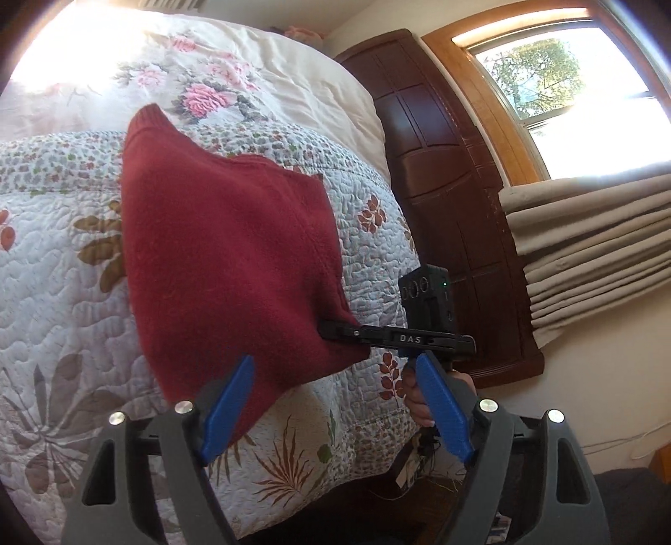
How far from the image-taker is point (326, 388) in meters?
0.375

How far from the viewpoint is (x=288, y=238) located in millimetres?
241

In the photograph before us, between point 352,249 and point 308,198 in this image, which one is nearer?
point 308,198

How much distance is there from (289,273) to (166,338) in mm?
123

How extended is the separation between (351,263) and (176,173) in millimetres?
339

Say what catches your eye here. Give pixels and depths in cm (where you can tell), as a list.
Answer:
- gathered beige curtain (587,252)
- dark wooden headboard (440,168): 90.2 cm
- window (566,84)
- quilted bedspread (55,273)
- floral pillow (201,92): 46.0 cm
- dark red knit garment (227,252): 19.2 cm

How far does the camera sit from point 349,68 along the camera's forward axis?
3.249ft

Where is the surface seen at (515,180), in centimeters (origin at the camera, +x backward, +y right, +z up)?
(-79.0, 71.7, 41.7)

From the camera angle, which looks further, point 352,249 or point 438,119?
point 438,119

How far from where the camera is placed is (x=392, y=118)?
954mm

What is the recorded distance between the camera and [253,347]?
0.194 metres

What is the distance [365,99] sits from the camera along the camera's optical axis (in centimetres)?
83.7

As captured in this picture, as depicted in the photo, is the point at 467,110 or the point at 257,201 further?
the point at 467,110

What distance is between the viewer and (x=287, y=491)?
23.8 cm

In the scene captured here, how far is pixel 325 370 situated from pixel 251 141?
35.4 centimetres

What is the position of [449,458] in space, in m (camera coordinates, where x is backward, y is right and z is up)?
(-1.057, 0.607, -0.930)

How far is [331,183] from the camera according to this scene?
43.4cm

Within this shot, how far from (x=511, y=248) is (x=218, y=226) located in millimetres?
982
